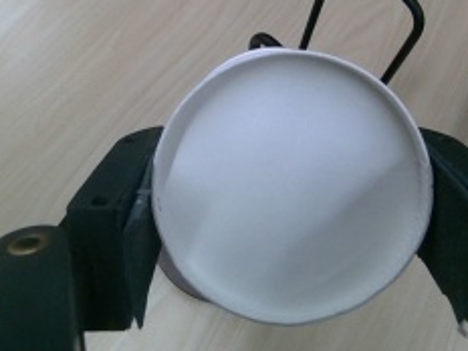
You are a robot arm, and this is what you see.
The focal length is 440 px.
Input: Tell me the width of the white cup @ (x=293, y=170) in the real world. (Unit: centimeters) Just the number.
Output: 5.2
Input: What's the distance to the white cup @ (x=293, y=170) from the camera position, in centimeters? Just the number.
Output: 8.5
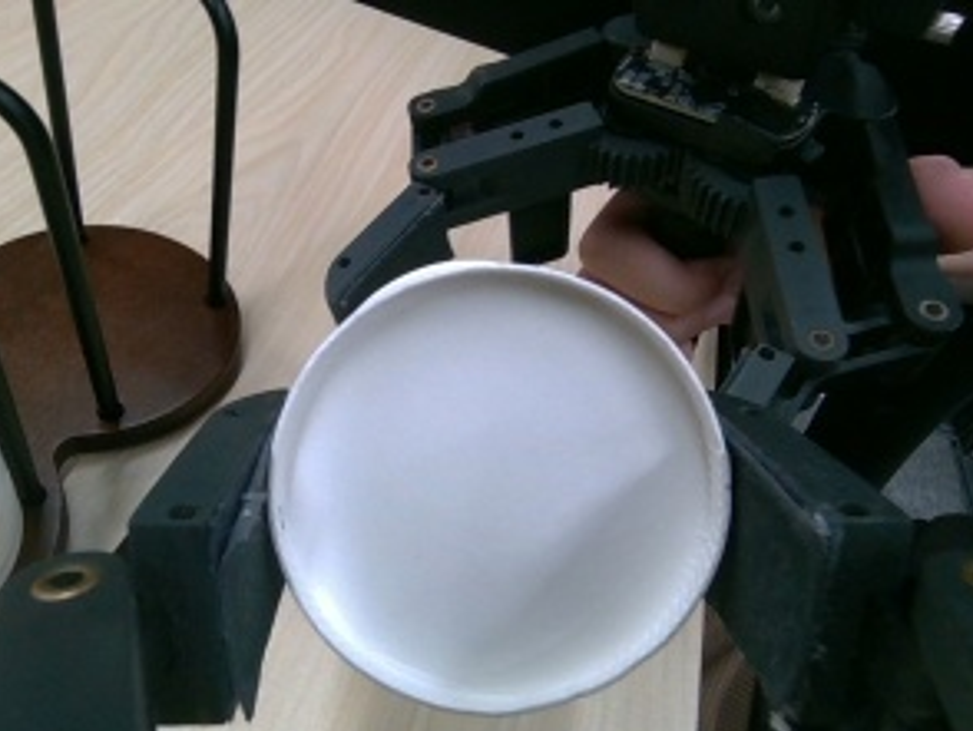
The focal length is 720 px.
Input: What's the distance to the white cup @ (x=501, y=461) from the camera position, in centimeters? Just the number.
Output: 8.5
